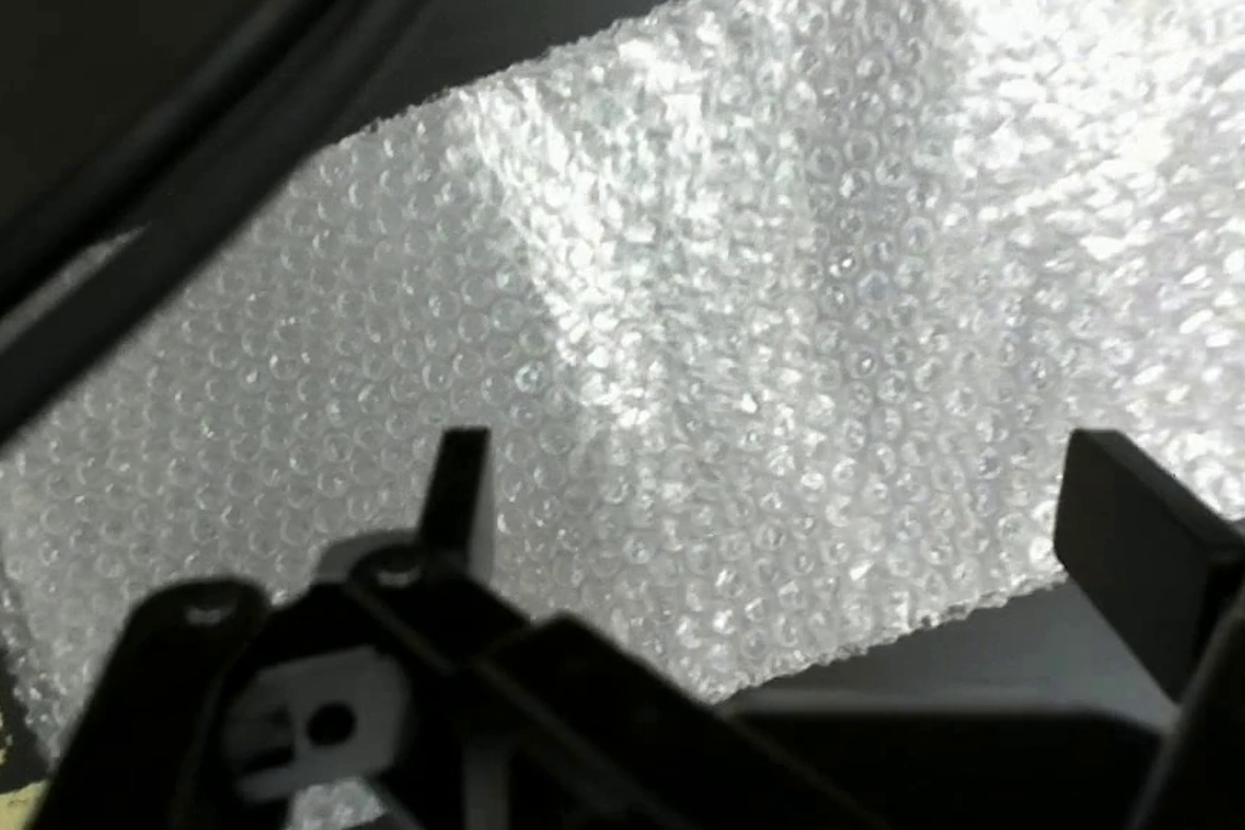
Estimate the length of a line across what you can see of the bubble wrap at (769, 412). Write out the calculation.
Physical size: about 21.7 cm
Endpoints: (631, 21), (853, 650)
Size in pixels = sqrt((853 - 631)^2 + (650 - 21)^2) = 667 px
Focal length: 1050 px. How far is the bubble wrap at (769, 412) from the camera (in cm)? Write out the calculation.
Depth = focal length * physical size / size in pixels = 1050 * 21.7 / 667 = 34.2 cm
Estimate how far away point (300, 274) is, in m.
0.352
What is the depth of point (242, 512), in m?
0.360
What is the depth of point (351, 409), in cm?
35.4
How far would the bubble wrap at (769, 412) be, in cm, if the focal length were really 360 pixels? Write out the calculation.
Depth = focal length * physical size / size in pixels = 360 * 21.7 / 667 = 11.7 cm
